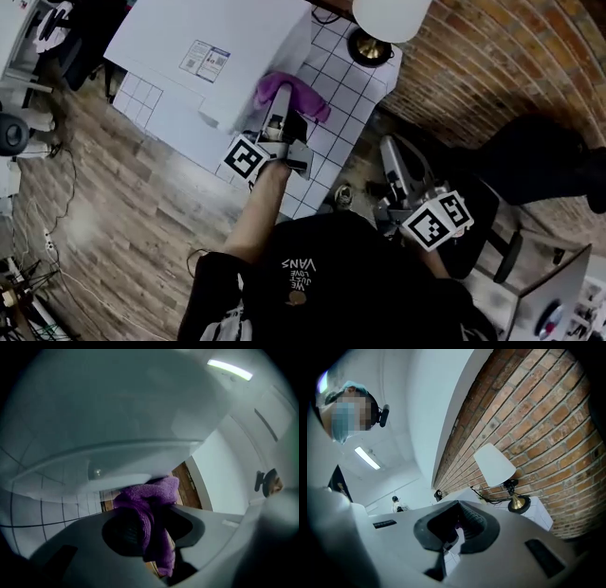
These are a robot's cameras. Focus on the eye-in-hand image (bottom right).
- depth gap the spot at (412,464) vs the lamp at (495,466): 2.8 m.
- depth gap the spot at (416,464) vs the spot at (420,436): 2.1 m.
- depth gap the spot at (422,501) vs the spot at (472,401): 2.2 m.
